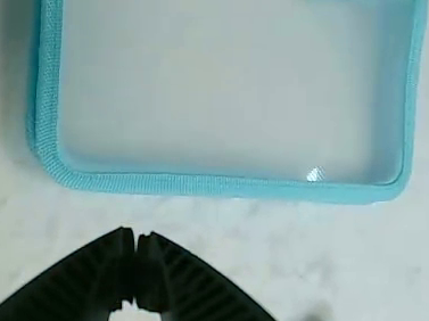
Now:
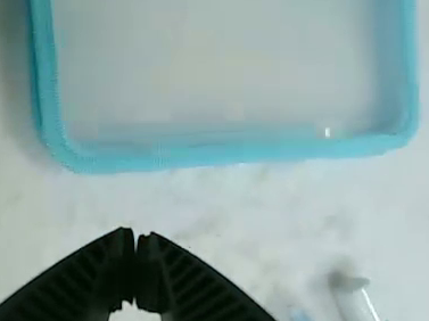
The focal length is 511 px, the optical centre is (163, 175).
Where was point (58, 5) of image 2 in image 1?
[68, 12]
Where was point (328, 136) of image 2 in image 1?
[320, 180]
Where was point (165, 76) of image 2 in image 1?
[167, 99]
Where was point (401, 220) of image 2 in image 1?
[381, 272]
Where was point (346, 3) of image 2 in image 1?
[352, 51]
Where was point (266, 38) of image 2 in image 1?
[271, 74]
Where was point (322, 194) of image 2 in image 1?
[308, 237]
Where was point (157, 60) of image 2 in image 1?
[161, 82]
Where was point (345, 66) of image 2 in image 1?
[344, 113]
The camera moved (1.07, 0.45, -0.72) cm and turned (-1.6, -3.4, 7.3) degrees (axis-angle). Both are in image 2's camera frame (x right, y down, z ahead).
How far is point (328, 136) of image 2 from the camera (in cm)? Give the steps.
Match in image 1: (320, 180)
Lens distortion: small
Corrected for the turn = (320, 180) rotated by (1.6, 3.4, -7.3) degrees = (352, 143)
Parallax in x = 352 − 328 = 24 px
Pixels from centre = 352 − 163 = 189 px
Depth = (focal length × move right − pixels from centre × move ahead) / parallax = (511 × 1.07 − 189 × (-0.72)) / 24 = (546.77 − (-136.08)) / 24 = 682.85 / 24 = 28.5 cm
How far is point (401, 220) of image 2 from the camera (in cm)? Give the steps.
Match in image 1: (381, 272)
Lens distortion: small
Corrected for the turn = (381, 272) rotated by (1.6, 3.4, -7.3) degrees = (427, 229)
Parallax in x = 427 − 401 = 26 px
Pixels from centre = 427 − 163 = 264 px
Depth = (focal length × move right − pixels from centre × move ahead) / parallax = (511 × 1.07 − 264 × (-0.72)) / 26 = (546.77 − (-190.08)) / 26 = 736.85 / 26 = 28.3 cm
